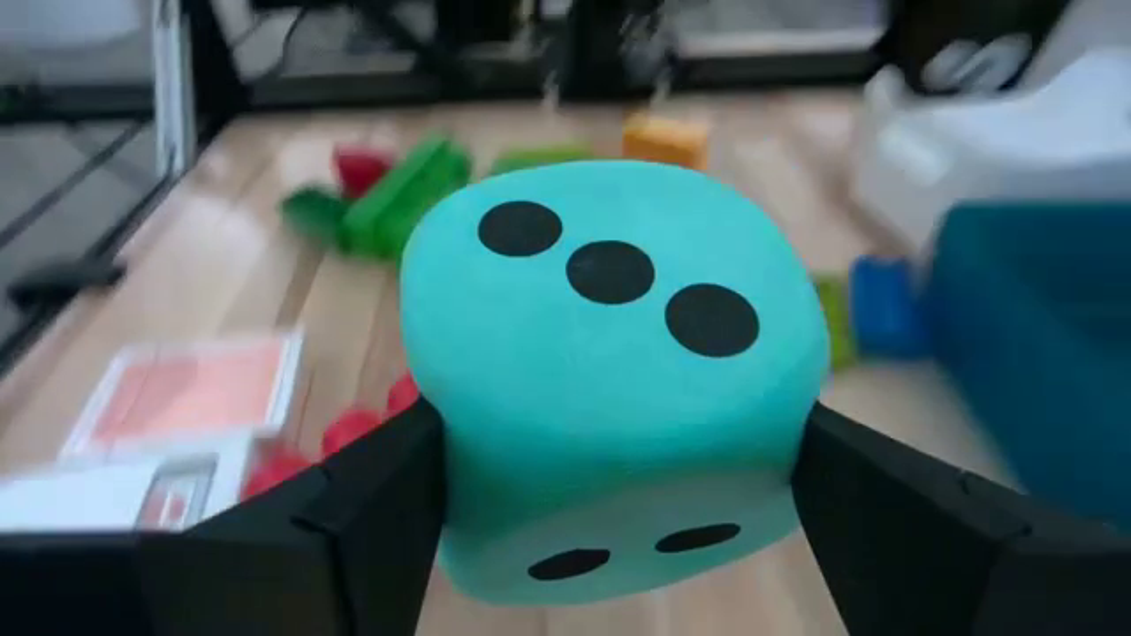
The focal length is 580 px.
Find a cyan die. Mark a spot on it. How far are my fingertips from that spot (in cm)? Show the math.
Where the fingertips would meet: pixel (621, 418), depth ≈ 10.9 cm
Cyan die: pixel (614, 318), depth ≈ 9.5 cm
Forward = object depth - fingertip depth = 9.5 - 10.9 = -1.4 cm
Right of the fingertips ≈ -0.3 cm
Down from the fingertips ≈ -1.9 cm
Straight-line distance = √(forward² + right² + down²) = √((-1.4)² + (-0.3)² + (-1.9)²) = 2.4 cm
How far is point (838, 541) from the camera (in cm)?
8.5
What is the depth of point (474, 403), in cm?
8.8
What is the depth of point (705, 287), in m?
0.10
